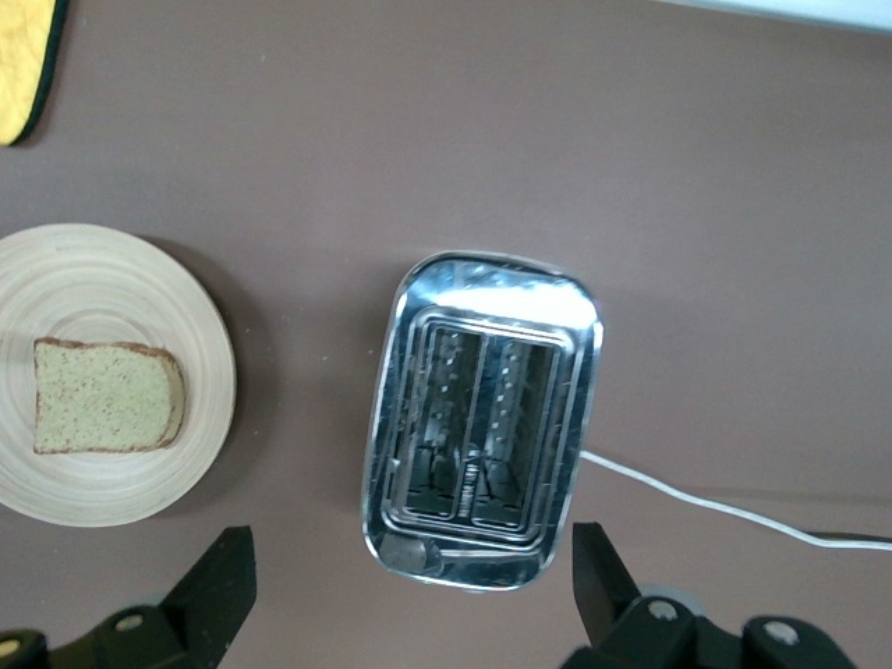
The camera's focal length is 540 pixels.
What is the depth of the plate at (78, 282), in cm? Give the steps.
True size ~ 30.0 cm
Opposite edges: (117, 232), (117, 524)
Size in pixels = 524 - 232 = 292 px
Depth = focal length * true size / size in pixels = 540 * 30.0 / 292 = 55.5 cm
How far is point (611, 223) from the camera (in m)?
0.555
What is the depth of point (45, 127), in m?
0.543
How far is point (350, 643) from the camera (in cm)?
59.7
